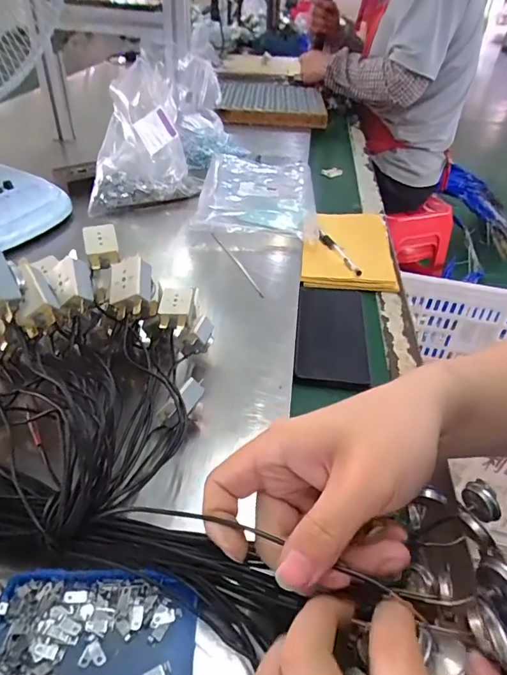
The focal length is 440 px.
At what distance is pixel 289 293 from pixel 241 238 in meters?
0.14

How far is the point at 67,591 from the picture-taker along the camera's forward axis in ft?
0.88

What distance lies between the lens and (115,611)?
262mm

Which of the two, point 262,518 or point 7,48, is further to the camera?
point 7,48

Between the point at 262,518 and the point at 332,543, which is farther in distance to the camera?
the point at 262,518

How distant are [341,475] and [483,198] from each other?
2.66 m

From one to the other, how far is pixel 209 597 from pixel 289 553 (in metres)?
0.08

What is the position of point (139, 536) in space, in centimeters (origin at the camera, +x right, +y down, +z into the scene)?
(-6.9, 12.1, 26.8)

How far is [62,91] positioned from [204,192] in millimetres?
440

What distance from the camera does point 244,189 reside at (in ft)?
2.40

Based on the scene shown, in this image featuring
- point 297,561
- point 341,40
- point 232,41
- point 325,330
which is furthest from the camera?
point 232,41

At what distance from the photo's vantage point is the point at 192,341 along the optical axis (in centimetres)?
40.1

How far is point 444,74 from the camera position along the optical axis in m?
1.23

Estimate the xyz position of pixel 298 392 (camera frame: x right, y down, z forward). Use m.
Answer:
(0.046, 0.056, 0.448)

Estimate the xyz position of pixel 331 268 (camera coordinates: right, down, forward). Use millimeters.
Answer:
(107, -95, 607)

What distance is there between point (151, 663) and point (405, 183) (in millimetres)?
1425

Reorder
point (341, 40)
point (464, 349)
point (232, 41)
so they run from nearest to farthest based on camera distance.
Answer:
point (464, 349) → point (341, 40) → point (232, 41)

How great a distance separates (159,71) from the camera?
81.3 centimetres

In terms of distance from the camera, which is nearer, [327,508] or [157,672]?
[327,508]

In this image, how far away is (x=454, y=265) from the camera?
71.21 inches

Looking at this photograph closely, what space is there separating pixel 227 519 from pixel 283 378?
0.718 ft

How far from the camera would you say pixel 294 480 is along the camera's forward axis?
225mm

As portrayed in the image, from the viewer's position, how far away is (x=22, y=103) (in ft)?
2.90
